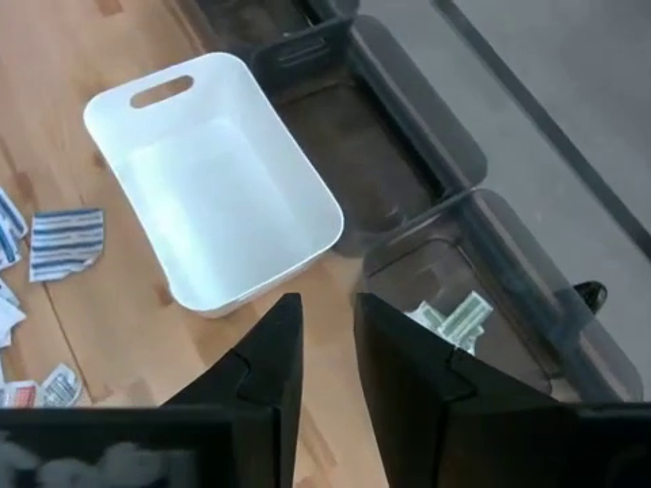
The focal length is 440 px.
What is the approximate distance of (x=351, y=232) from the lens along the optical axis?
1.387 feet

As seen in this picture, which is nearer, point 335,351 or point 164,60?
point 335,351

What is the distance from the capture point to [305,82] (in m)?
0.461

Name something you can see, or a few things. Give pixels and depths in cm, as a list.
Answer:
- far-edge bins [482,293]: 42.5 cm

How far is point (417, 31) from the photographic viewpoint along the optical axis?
176.9 centimetres

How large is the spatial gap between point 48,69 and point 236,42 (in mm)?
196

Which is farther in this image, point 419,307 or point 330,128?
point 330,128

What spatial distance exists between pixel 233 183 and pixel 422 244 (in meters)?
0.190

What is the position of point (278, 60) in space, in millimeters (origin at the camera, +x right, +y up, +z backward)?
(-43, 169, -401)

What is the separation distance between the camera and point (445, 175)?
1.412 ft

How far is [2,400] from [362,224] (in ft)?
1.089

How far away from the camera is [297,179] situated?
14.66 inches

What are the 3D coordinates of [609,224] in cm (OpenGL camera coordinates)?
(100.7, 7.0, -163.0)

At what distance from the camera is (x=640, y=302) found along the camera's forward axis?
1.545m

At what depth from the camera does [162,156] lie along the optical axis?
41.1 cm

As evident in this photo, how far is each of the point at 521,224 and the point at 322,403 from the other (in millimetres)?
225

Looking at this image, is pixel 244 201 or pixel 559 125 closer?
pixel 244 201

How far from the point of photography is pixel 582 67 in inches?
73.74
